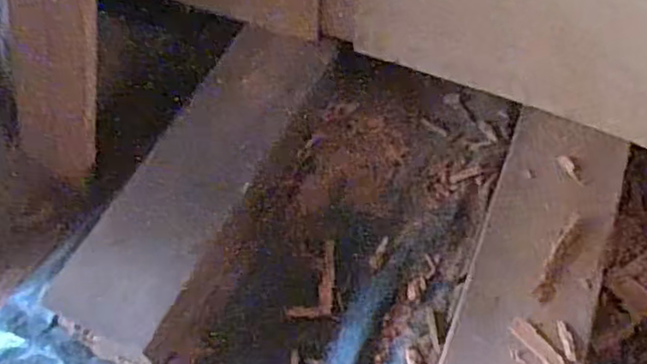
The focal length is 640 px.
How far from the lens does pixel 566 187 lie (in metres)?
0.638

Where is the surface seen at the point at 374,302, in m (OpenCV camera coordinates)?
(0.051, 0.122, 0.649)

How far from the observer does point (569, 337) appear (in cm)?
56.0

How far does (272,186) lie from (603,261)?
1.127ft

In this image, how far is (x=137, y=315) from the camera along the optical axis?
61.6 cm

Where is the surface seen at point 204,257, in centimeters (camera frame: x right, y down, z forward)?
(-11.7, 7.4, 63.6)

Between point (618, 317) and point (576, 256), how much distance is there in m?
0.098

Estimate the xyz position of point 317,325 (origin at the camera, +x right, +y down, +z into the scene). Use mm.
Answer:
(-5, 142, 637)

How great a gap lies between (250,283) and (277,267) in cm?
3.2

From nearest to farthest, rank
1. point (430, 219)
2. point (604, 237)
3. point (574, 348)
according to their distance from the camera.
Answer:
1. point (574, 348)
2. point (604, 237)
3. point (430, 219)

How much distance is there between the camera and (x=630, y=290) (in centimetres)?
65.3

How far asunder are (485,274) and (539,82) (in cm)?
22.4

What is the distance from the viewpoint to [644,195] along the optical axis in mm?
699

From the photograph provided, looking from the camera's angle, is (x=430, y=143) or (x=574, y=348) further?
(x=430, y=143)

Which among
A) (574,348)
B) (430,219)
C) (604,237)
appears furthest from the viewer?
(430,219)

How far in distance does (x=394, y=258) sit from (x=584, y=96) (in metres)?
0.260

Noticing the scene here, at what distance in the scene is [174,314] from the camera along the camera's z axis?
604 millimetres

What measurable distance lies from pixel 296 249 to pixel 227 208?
85 millimetres

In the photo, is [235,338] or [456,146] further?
[456,146]

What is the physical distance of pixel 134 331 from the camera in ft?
2.018

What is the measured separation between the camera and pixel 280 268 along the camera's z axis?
0.655m

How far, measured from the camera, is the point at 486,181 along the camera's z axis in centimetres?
70.2
